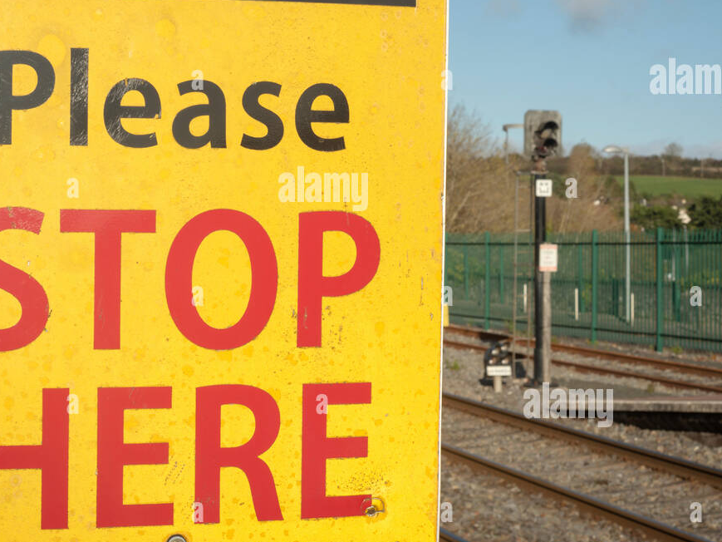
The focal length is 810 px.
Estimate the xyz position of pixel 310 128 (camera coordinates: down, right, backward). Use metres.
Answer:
(-0.36, -0.13, -2.02)

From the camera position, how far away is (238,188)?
1999mm

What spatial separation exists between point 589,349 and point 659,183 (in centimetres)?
5746

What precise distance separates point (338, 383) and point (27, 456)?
2.49 ft

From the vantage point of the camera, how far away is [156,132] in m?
1.95

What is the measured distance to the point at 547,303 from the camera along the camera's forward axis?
14.5 meters

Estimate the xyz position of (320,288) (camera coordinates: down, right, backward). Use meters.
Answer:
(0.04, -0.10, -2.03)

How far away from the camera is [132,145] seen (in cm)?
194

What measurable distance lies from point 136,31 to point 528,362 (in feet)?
50.2

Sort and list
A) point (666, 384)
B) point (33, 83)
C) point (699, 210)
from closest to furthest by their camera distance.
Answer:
point (33, 83) < point (666, 384) < point (699, 210)

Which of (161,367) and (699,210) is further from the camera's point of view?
(699,210)

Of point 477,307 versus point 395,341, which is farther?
point 477,307

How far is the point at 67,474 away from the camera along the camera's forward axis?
1931 millimetres

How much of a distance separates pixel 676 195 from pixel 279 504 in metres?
69.4

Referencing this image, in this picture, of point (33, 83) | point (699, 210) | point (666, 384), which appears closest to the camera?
point (33, 83)

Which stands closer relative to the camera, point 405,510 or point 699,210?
point 405,510

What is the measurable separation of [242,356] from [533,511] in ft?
21.3

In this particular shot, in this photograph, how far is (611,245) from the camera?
2127cm

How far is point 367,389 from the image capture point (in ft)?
6.76

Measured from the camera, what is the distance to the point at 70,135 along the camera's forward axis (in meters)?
1.92

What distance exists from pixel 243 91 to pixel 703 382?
545 inches

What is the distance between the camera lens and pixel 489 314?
84.4 feet

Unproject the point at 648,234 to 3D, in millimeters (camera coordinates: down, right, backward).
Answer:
(-932, 7130, -20585)
